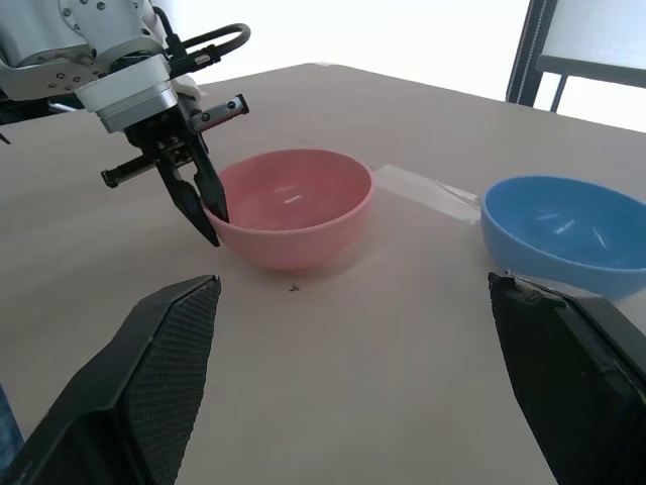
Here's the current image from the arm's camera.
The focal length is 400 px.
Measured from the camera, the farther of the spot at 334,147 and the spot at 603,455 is the spot at 334,147.
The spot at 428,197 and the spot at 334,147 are 16 cm apart.
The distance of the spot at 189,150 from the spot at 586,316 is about 26 cm.
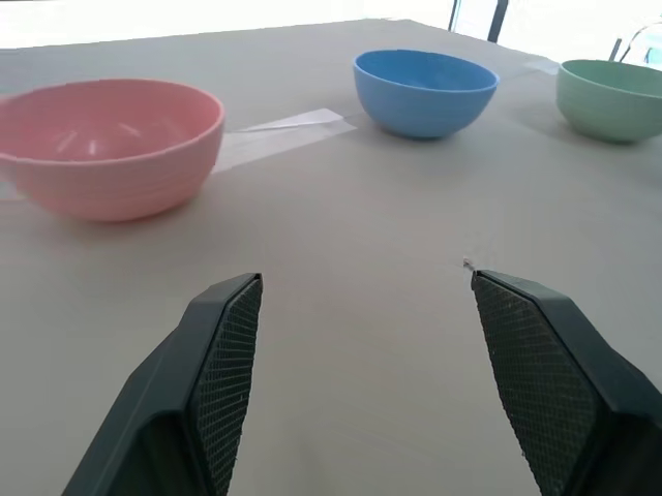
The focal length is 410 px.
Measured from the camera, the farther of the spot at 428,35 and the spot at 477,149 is the spot at 428,35.
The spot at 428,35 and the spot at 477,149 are 53 cm apart.
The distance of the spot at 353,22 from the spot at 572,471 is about 95 cm.
